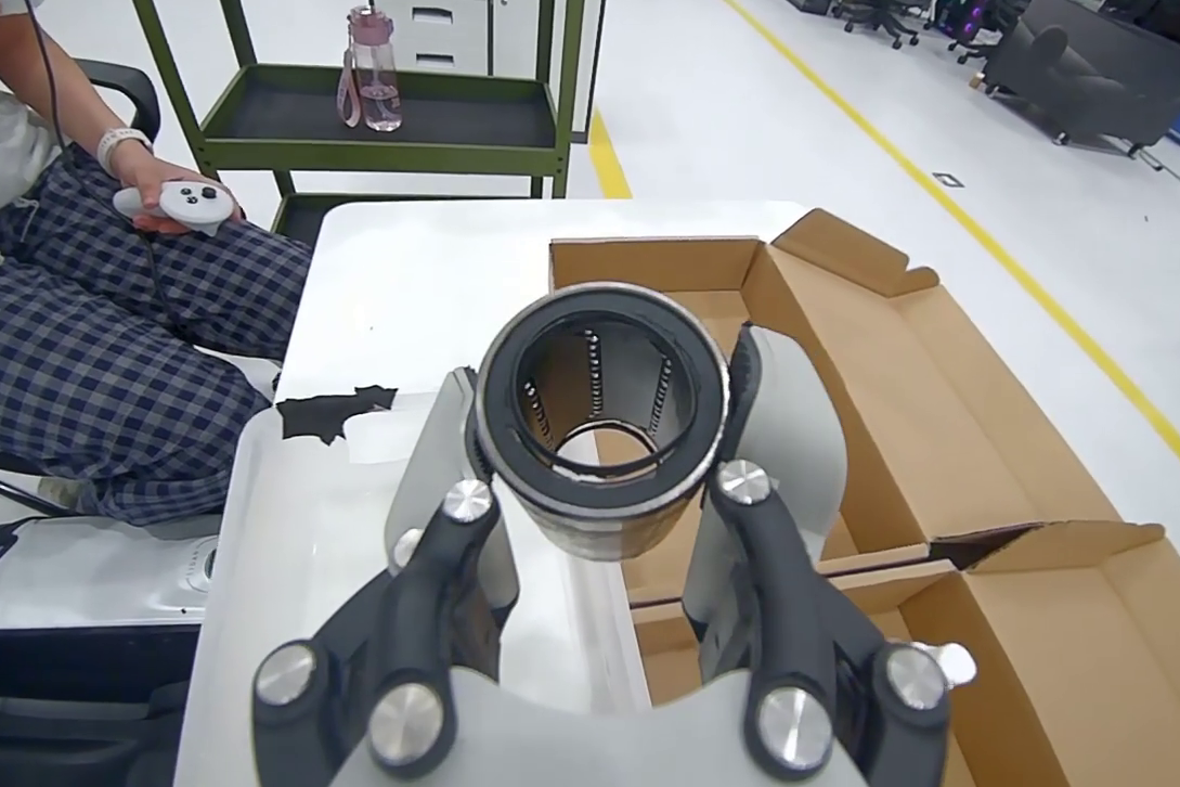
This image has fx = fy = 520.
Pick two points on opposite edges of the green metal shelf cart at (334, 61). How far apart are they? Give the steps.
Real size ≈ 65.3 cm
Endpoints: (151, 53), (576, 73)
Size in the image = √((576 - 151)² + (73 - 53)²) = 425 px
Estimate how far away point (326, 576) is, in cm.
33.6
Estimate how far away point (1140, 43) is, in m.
2.591
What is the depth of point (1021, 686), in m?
0.273
